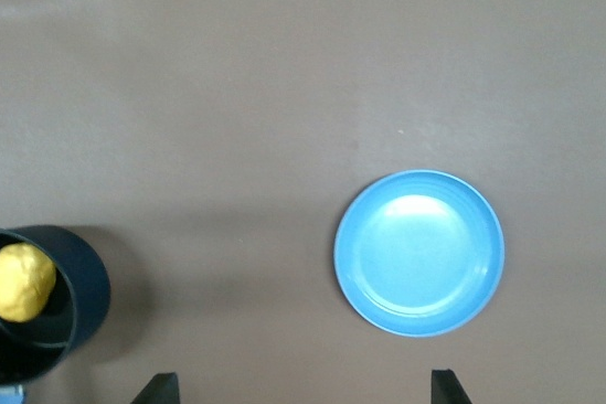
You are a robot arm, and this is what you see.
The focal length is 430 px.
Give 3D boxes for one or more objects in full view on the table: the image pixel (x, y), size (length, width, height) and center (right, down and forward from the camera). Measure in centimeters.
blue plate: [418, 253], [19.4, 19.2, 1.9], [13.7, 6.2, 49.9] cm

